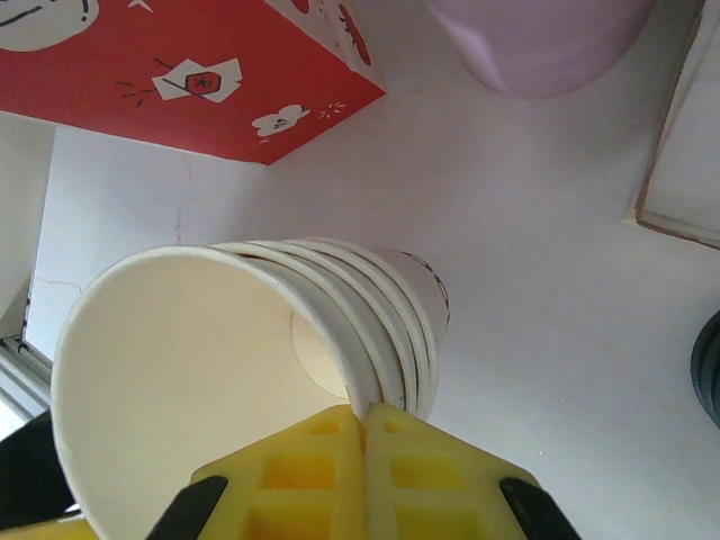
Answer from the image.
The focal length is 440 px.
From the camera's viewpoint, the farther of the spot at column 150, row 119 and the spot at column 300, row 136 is the spot at column 300, row 136.
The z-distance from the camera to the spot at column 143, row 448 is 13.0 centimetres.
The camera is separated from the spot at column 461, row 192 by 27.7 centimetres.
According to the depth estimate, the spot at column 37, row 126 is 50.7 centimetres from the camera.
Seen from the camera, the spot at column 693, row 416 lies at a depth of 23.4 centimetres.
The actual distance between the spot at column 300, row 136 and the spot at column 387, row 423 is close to 25.7 centimetres.
